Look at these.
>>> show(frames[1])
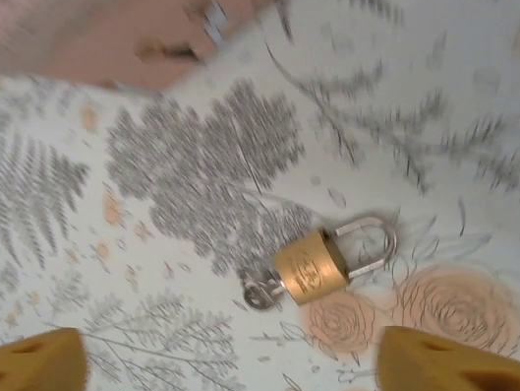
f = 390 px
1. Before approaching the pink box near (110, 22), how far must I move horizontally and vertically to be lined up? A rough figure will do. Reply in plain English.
42 millimeters to the left and 70 millimeters up, then it's aligned.
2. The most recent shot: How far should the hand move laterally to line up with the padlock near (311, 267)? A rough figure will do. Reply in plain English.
Something like 31 millimeters to the right.
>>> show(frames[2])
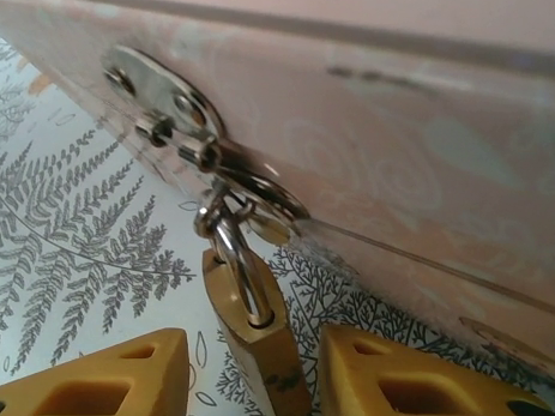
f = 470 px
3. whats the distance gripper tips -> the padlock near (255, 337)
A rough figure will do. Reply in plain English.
The fingertips are 20 millimeters from the padlock near (255, 337).
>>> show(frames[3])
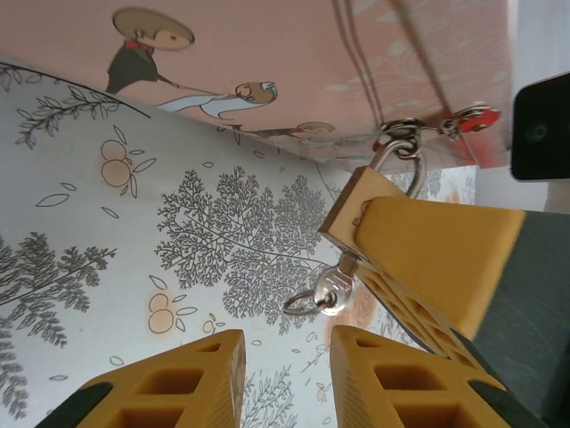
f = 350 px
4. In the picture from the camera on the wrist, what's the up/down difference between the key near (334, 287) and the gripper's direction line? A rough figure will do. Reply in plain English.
Offset is 5 millimeters up.
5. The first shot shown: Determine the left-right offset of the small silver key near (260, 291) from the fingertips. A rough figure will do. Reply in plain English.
Looks like 14 millimeters to the right.
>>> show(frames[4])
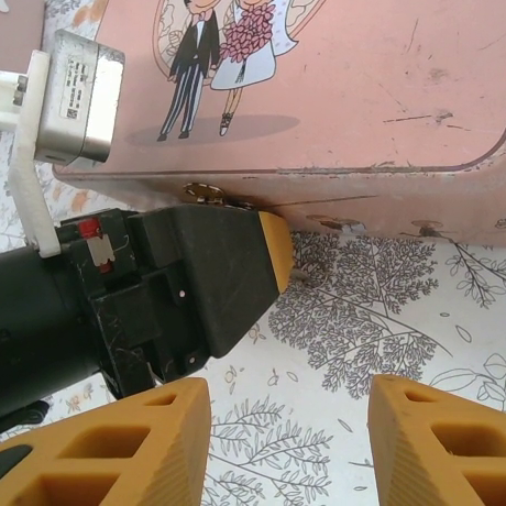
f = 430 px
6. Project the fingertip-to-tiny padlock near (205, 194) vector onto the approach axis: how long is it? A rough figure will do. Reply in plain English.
That'd be 118 millimeters.
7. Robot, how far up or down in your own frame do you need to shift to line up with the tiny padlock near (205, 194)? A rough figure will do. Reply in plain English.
It's 4 millimeters up.
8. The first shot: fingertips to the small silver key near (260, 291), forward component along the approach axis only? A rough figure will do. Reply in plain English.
Around 75 millimeters forward.
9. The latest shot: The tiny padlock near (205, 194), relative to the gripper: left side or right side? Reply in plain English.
I'm going with left.
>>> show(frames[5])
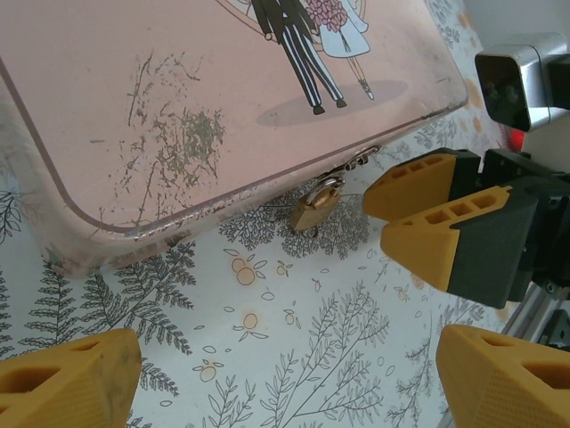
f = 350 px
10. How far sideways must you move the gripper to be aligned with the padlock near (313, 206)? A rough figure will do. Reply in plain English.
My estimate is 15 millimeters to the right.
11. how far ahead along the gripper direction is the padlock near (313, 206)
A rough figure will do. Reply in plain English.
Around 111 millimeters to go.
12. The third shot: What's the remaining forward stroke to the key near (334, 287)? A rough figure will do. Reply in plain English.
19 millimeters more.
